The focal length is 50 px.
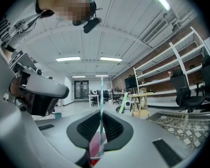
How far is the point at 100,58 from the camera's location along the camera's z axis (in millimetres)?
2232

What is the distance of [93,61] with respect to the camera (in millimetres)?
2828

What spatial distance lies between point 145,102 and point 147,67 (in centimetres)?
187.7

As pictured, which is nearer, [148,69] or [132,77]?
[148,69]

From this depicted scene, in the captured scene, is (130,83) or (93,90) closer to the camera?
(130,83)

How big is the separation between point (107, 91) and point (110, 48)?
3.38 meters

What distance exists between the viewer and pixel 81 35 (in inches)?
51.09

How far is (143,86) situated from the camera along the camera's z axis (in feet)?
7.48

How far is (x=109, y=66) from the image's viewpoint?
12.500 ft

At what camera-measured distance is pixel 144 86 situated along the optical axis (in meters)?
2.23

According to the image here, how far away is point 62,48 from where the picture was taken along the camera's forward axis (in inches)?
61.49

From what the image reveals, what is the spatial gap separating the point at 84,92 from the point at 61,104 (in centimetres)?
223.2

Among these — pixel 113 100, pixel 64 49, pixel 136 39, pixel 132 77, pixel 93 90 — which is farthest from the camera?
pixel 93 90

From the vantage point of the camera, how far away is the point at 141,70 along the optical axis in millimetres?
2448

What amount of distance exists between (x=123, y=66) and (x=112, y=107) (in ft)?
9.98

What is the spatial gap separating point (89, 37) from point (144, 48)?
262.2 centimetres

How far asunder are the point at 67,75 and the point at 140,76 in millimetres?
4802

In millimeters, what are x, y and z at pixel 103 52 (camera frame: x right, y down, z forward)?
(-58, -1509, 2344)

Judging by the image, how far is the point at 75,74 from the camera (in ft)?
13.54

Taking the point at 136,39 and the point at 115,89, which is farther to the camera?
the point at 115,89

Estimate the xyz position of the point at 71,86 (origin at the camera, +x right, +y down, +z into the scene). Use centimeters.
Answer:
(-307.7, 25.5, 438.0)

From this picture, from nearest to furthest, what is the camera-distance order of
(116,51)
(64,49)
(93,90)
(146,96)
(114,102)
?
(64,49) < (146,96) < (116,51) < (114,102) < (93,90)

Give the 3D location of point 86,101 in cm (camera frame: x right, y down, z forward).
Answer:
(-168.9, 159.6, 464.8)
